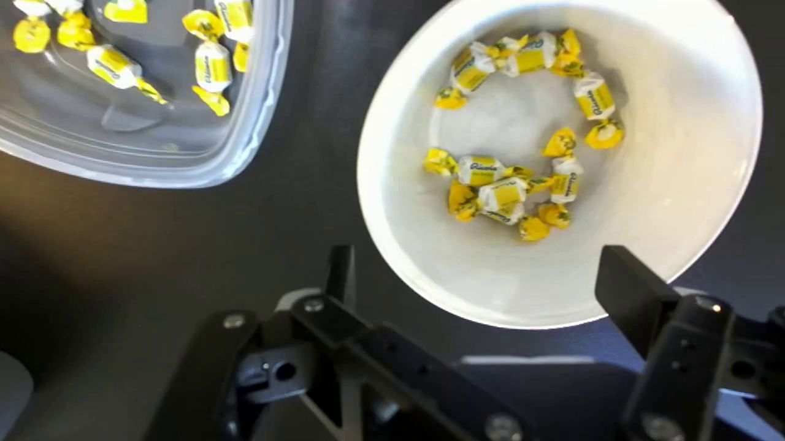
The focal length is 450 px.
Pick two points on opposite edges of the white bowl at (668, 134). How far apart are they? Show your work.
True size ≈ 15.9 cm
Edges: (357, 164), (754, 164)
Apparent size = 754 − 357 = 397 px
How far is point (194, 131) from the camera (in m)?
0.256
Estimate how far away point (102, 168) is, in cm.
22.3
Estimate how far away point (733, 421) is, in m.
0.353
